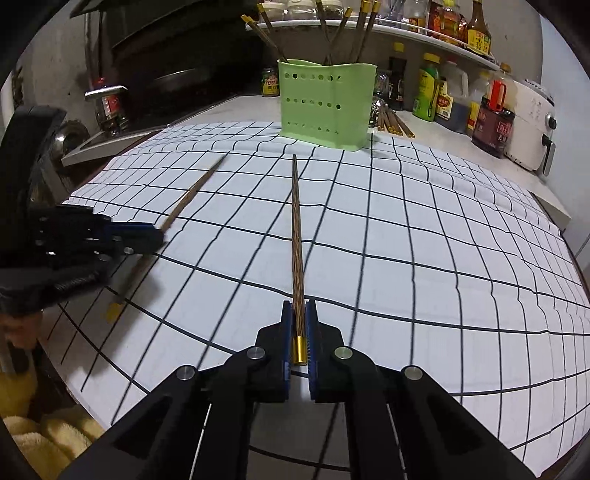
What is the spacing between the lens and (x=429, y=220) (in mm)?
196

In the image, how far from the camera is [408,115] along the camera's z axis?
0.570 m

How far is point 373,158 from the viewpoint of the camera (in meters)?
0.275

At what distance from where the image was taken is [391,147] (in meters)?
0.326

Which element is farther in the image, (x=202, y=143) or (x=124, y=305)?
(x=202, y=143)

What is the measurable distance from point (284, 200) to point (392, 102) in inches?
25.59

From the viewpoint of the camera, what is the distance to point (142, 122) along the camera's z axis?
0.567 m

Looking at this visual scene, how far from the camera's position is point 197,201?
214 millimetres

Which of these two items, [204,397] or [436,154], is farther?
[436,154]

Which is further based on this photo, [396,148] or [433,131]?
[433,131]

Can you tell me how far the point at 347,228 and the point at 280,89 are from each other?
26.2 cm

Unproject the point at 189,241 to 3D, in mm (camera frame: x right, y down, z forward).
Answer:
(-90, -9, 175)

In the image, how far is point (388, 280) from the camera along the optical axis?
0.488ft

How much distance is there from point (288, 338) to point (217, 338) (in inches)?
2.20

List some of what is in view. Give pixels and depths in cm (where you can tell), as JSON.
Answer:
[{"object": "gridded mat", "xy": [406, 240], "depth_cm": 17.5}, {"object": "white appliance", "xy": [535, 126]}]

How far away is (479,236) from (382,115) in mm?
443

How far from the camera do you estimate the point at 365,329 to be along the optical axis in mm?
125

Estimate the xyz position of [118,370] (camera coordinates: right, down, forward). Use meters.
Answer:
(-0.116, 0.076, 0.098)
